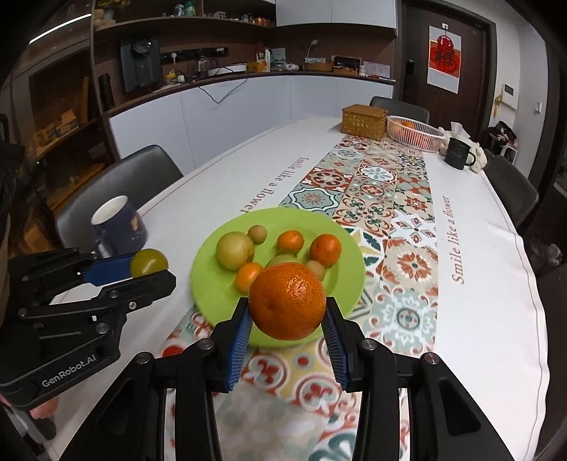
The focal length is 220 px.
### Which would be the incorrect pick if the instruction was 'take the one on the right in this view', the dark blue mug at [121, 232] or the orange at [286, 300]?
the dark blue mug

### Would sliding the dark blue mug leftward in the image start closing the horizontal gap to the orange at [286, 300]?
no

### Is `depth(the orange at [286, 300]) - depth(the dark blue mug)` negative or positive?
negative

